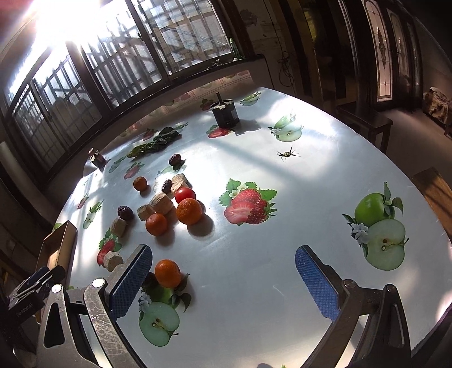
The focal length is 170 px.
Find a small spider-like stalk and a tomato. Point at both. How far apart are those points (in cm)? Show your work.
Small spider-like stalk: at (286, 153), depth: about 26.5 cm
Tomato: at (185, 195), depth: about 24.7 cm
Offset across the image: about 17.2 cm
Depth offset = 26.5 - 24.7 = 1.8 cm
Total distance = sqrt(offset across the image^2 + depth offset^2) = sqrt(17.2^2 + 1.8^2) = 17.3 cm
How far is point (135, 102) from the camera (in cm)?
117.4
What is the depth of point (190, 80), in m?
1.06
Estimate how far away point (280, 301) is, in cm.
13.3
